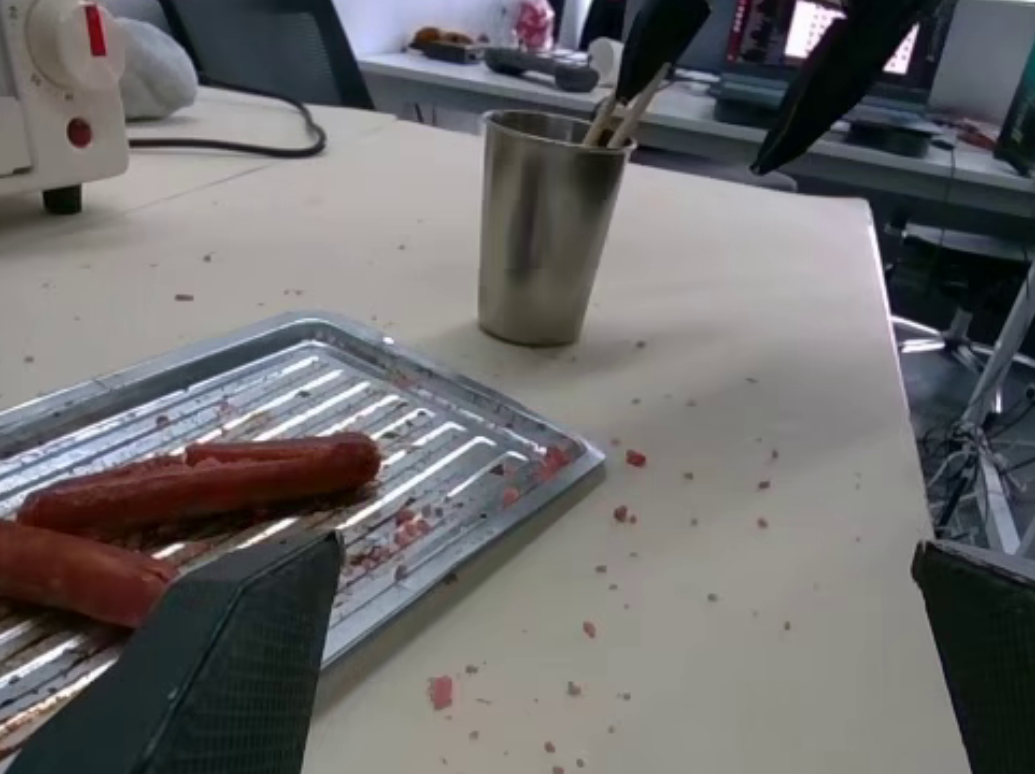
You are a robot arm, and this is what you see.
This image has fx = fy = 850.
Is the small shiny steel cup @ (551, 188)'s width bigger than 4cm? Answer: Yes
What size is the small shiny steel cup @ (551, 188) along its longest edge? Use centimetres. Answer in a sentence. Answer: It's 10cm long.
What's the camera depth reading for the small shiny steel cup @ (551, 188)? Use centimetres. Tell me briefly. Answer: Around 34cm.
